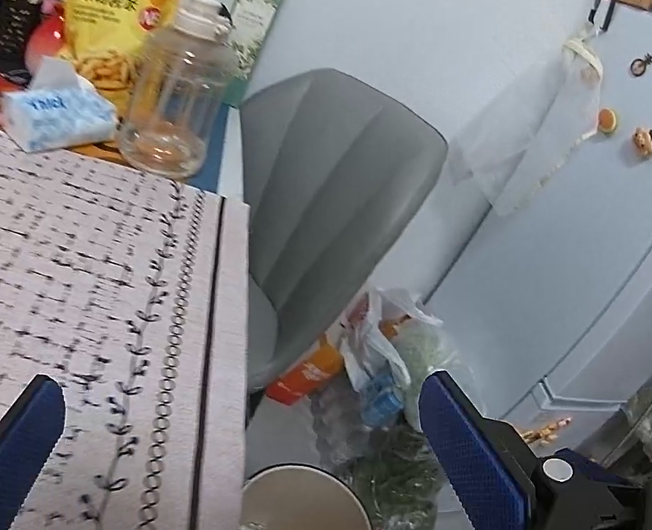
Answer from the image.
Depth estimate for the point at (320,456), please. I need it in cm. 119.8
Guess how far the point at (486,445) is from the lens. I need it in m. 0.089
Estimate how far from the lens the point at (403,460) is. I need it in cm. 98.6
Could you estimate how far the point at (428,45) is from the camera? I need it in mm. 926
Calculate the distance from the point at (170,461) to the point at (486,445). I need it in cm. 24.0
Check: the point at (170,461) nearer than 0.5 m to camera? yep
